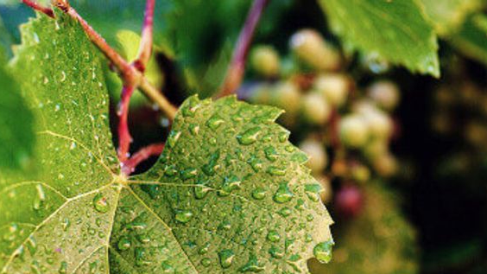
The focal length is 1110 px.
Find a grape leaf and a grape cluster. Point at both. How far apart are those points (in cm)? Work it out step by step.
Grape leaf: pixel (363, 273), depth ≈ 45.2 cm
Grape cluster: pixel (329, 113), depth ≈ 44.6 cm
Gap in the image plane ≈ 6.6 cm
Depth gap = 45.2 - 44.6 = 0.6 cm
Total distance = sqrt(gap in the image plane^2 + depth gap^2) = sqrt(6.6^2 + 0.6^2) = 6.6 cm
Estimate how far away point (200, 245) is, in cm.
32.4
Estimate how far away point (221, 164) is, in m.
0.330
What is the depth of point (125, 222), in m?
0.329
